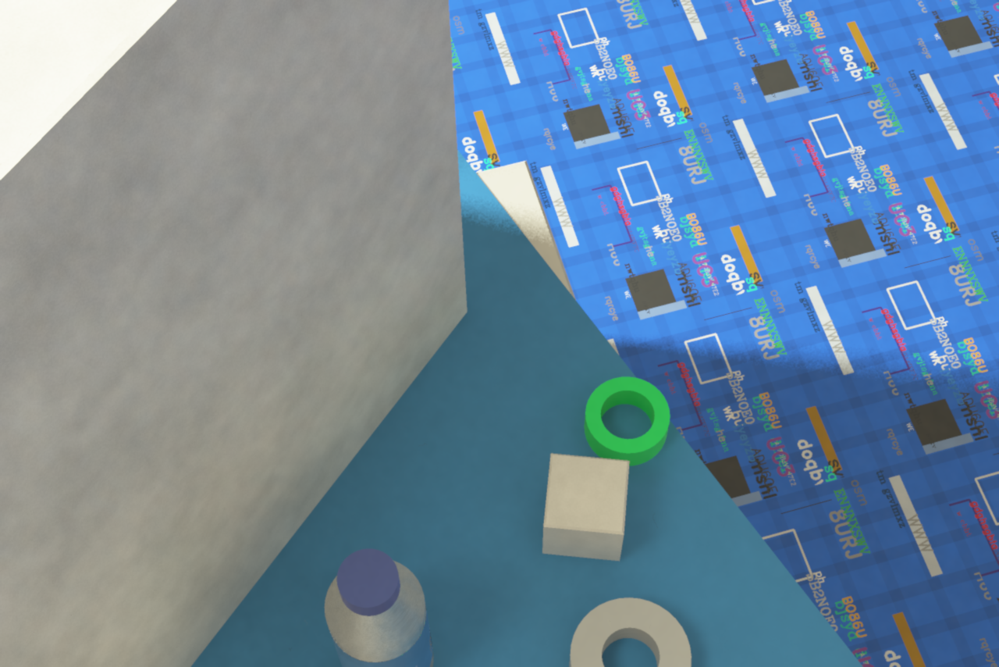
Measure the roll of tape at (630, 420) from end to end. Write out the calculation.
Real size ≈ 4.9 cm
Opposite edges: (586, 408), (666, 431)
Size in pixels = √((666 − 586)² + (431 − 408)²) = 83 px
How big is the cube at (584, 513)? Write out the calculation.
Real size ≈ 5.9 cm
Opposite edges: (581, 556), (590, 456)
Size in pixels = √((590 − 581)² + (556 − 456)²) = 100 px
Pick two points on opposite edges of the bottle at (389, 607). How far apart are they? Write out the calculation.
Real size ≈ 5.1 cm
Opposite edges: (325, 607), (425, 607)
Size in pixels = 425 − 325 = 100 px
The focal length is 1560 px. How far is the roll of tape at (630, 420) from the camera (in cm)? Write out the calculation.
Depth = focal length × real size / size in pixels = 1560 × 4.9 / 83 = 92.1 cm
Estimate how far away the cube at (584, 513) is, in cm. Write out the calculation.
Depth = focal length × real size / size in pixels = 1560 × 5.9 / 100 = 92.0 cm
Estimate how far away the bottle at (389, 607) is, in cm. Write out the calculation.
Depth = focal length × real size / size in pixels = 1560 × 5.1 / 100 = 79.6 cm
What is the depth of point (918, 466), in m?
1.778
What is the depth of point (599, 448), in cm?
92.6
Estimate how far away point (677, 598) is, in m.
0.894
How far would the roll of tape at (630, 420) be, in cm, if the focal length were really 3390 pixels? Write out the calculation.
Depth = focal length × real size / size in pixels = 3390 × 4.9 / 83 = 200.1 cm
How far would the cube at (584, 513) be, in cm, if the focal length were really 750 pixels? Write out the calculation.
Depth = focal length × real size / size in pixels = 750 × 5.9 / 100 = 44.2 cm
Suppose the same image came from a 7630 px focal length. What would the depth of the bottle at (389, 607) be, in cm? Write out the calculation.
Depth = focal length × real size / size in pixels = 7630 × 5.1 / 100 = 389.1 cm
